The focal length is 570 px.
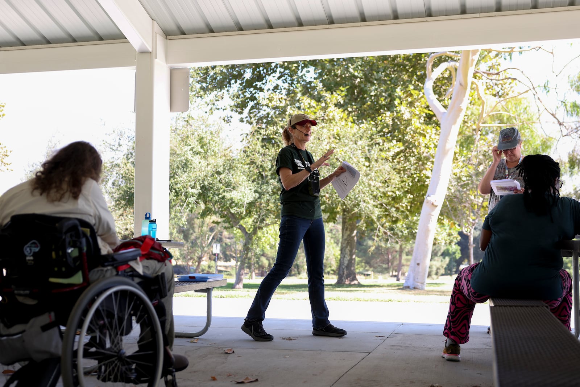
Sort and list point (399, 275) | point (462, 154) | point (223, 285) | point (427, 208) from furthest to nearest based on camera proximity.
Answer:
1. point (399, 275)
2. point (462, 154)
3. point (427, 208)
4. point (223, 285)

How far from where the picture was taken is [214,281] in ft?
13.9

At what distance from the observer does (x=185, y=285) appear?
12.6 ft

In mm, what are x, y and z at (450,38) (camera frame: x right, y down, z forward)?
(1385, -1342, 4938)

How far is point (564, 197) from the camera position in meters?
2.93

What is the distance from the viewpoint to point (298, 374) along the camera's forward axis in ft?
10.00

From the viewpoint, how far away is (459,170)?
15.6 m

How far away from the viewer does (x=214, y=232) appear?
1031 inches

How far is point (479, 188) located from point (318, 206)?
1.22 meters

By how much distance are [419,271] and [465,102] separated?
4245mm

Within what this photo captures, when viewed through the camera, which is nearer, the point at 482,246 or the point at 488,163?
the point at 482,246

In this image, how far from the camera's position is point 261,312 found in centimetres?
412

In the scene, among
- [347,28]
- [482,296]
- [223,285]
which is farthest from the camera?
[347,28]

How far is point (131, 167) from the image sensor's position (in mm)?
17297

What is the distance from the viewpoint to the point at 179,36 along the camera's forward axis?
5605 mm

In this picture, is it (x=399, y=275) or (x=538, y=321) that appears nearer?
(x=538, y=321)

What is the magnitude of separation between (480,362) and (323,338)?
1.25 m

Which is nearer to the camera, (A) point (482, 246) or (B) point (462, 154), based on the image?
(A) point (482, 246)

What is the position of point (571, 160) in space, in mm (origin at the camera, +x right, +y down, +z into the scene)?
(7349, -852, 14898)

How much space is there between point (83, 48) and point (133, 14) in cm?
107

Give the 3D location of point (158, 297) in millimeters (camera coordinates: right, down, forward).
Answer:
(-556, 437, 2406)

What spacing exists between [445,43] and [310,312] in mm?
3568

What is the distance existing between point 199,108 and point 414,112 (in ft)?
21.0
